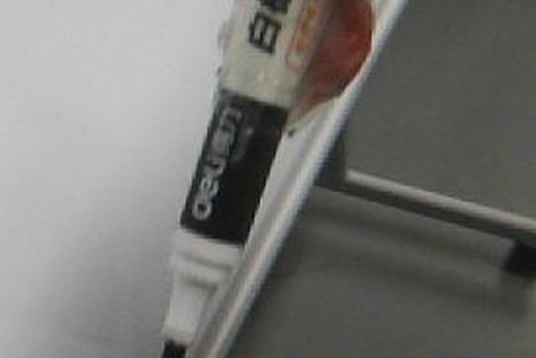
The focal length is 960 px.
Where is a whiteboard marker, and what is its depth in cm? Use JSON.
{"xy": [282, 6], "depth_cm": 17.4}
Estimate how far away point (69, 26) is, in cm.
42.5
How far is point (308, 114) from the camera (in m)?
0.191
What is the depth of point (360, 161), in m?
1.395
